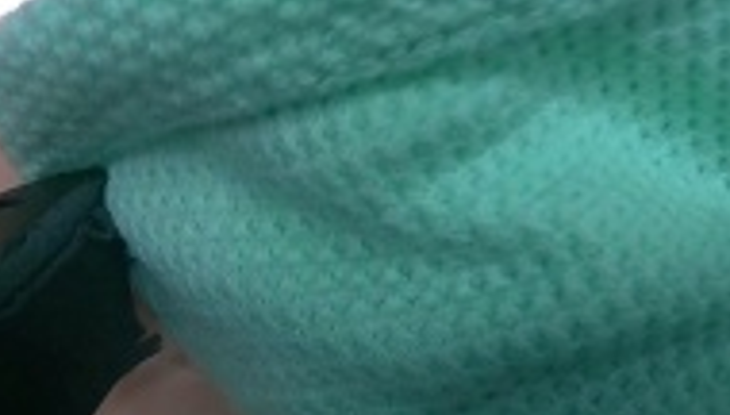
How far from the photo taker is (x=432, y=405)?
7.0 cm

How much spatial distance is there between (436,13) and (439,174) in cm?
1.2

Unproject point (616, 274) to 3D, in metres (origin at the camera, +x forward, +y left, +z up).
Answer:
(0.063, -0.020, -0.005)

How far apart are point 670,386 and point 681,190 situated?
1.7cm

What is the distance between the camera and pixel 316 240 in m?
0.072

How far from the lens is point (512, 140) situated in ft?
0.216

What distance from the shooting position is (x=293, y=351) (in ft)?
0.242

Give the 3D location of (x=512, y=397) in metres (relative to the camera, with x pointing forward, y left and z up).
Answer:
(0.069, -0.013, -0.016)

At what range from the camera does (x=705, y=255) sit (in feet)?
0.210

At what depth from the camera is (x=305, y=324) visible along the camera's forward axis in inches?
2.84

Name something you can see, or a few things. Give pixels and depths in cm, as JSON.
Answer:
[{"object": "mint-green cloth", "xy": [658, 228], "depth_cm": 6.4}]

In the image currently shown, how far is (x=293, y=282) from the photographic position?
7.3cm

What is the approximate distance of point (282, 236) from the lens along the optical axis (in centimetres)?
7.3

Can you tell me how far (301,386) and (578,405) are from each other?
2.4 cm
